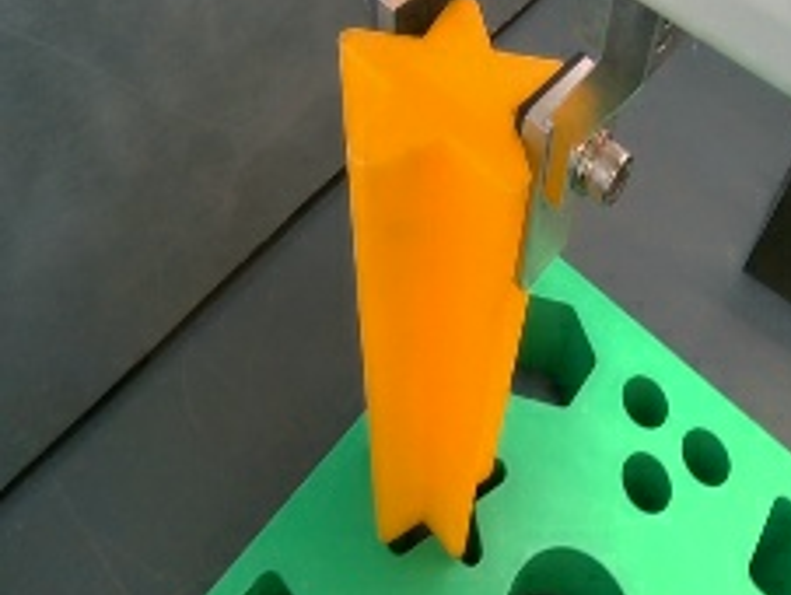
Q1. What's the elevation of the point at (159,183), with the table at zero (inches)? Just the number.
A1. 1.9

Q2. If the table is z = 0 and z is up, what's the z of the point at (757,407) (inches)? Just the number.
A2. 0.0

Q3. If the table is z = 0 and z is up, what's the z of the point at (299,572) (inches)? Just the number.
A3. 1.9

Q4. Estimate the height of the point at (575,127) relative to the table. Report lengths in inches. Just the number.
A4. 8.0

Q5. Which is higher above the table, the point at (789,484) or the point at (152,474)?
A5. point at (789,484)

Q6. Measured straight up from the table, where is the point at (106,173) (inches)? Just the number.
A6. 2.5

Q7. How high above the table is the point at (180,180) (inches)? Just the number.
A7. 1.8

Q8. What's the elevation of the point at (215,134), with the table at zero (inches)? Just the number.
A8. 2.0

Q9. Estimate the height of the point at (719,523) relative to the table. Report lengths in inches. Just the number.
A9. 1.9

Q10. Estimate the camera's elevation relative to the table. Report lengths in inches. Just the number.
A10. 10.6

